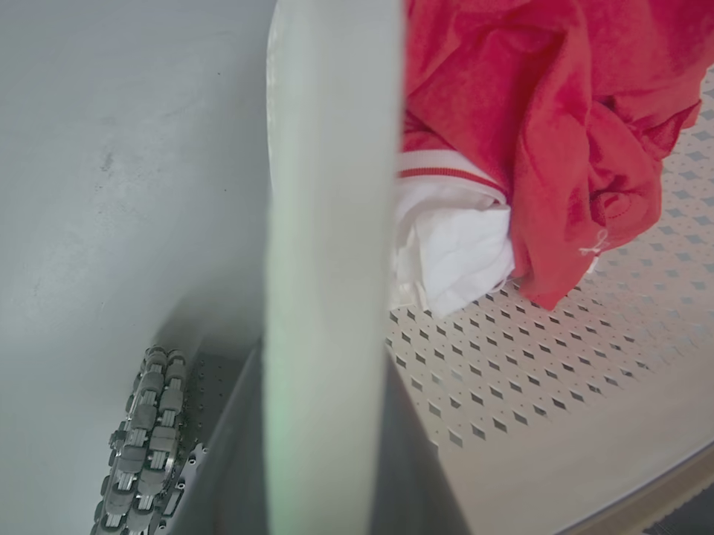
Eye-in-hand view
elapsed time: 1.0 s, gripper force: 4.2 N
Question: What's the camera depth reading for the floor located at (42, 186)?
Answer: Roughly 36.0 cm.

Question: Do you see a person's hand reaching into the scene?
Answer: No, there is no hand in view.

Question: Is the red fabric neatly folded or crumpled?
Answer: Crumpled in a loose heap.

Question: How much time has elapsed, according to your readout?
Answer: 1.0 s

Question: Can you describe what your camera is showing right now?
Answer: A pale, blurry vertical shape fills the middle of the view. To the right, red and white fabric lies in a light-coloured container with diamond-shaped holes. To the left is a plain grey surface, with a wheel made of small grey rollers at the bottom.

